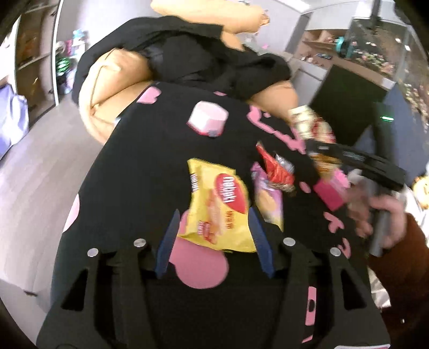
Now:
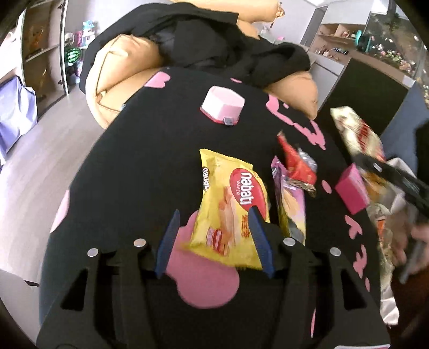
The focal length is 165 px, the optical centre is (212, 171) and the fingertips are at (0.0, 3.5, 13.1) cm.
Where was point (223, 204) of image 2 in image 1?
[209, 202]
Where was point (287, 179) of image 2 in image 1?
[267, 182]
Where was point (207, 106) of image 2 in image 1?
[194, 121]
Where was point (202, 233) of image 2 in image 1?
[193, 225]
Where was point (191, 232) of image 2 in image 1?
[185, 225]
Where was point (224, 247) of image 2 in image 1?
[213, 236]
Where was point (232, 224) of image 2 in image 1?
[217, 218]
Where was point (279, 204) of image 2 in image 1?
[259, 202]
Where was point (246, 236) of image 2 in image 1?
[231, 227]
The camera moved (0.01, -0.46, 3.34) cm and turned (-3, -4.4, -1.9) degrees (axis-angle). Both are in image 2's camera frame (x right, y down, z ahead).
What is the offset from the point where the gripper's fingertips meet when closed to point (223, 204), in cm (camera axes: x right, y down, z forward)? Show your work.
Same point in image 1: (209, 202)
Lens distortion: small
With the camera's turn undone = (209, 202) rotated by (3, 4.4, 1.9) degrees = (221, 193)
Parallax in y = 193 - 204 = -11 px
Pixels from centre = 193 - 171 = 22 px
Depth = (focal length * move down - pixels from centre * move ahead) / parallax = (165 * (-0.46) - 22 * 3.34) / (-11) = (-75.9 - 73.48) / (-11) = -149.38 / (-11) = 13.6 cm
Right of the camera = (x - centre x) * depth / focal length = (223 - 212) * 13.6 / 165 = 0.9 cm
Down from the camera = (y - centre y) * depth / focal length = (204 - 171) * 13.6 / 165 = 2.7 cm
Offset = (right, down, depth) - fingertips = (0.9, 2.7, 13.6) - (0.0, 3.5, 13.1) = (0.9, -0.8, 0.5) cm
Between the fingers? maybe
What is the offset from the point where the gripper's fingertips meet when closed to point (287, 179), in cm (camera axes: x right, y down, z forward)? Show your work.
Same point in image 1: (267, 182)
Lens distortion: small
With the camera's turn undone = (267, 182) rotated by (3, 4.4, 1.9) degrees = (281, 176)
Parallax in x = 281 - 287 = -6 px, too small to triangulate
Depth: about 18.6 cm
Right of the camera: about 9.1 cm
Down from the camera: about 1.0 cm
Offset = (right, down, depth) - fingertips = (9.1, 1.0, 18.6) - (0.0, 3.5, 13.1) = (9.1, -2.5, 5.5) cm
Between the fingers? no
